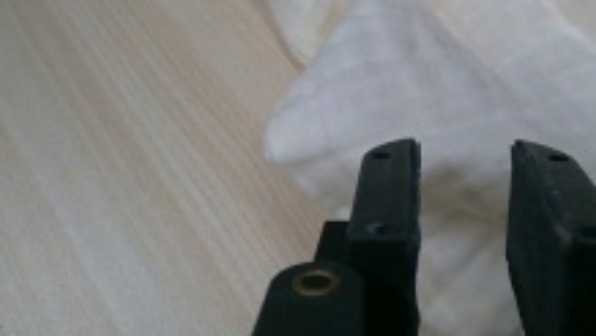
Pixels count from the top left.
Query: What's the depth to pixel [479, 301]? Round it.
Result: 12 centimetres
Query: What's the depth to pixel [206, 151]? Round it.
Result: 17 centimetres
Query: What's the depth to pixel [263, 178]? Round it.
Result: 17 centimetres
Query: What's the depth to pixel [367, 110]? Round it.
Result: 12 centimetres
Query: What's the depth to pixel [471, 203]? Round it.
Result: 12 centimetres
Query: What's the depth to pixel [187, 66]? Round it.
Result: 19 centimetres
